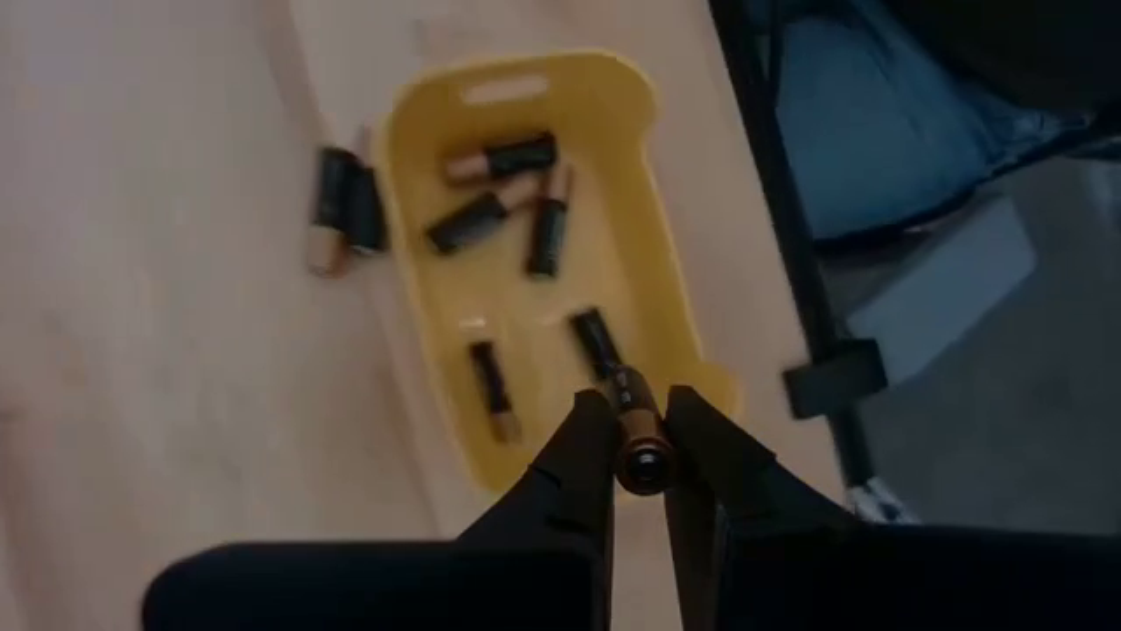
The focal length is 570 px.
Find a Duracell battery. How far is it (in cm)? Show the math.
Position in the image: (500, 160)
Endpoints: (446, 174), (555, 148)
Span in pixels = sqrt((555 - 446)^2 + (174 - 148)^2) = 112 px
Real span ≈ 4.8 cm
Depth = focal length * real span / span in pixels = 570 * 4.8 / 112 = 24.4 cm
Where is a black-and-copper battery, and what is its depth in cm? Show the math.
Position in the image: (503, 421)
Endpoints: (481, 343), (510, 442)
Span in pixels = sqrt((510 - 481)^2 + (442 - 343)^2) = 103 px
Real span ≈ 4.4 cm
Depth = focal length * real span / span in pixels = 570 * 4.4 / 103 = 24.3 cm
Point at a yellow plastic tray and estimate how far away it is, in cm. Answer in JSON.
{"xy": [477, 298], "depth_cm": 24.2}
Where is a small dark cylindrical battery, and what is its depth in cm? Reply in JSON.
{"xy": [589, 326], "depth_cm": 24.8}
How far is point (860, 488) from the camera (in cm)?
29.2
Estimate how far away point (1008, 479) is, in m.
1.14
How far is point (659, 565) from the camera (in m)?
0.26
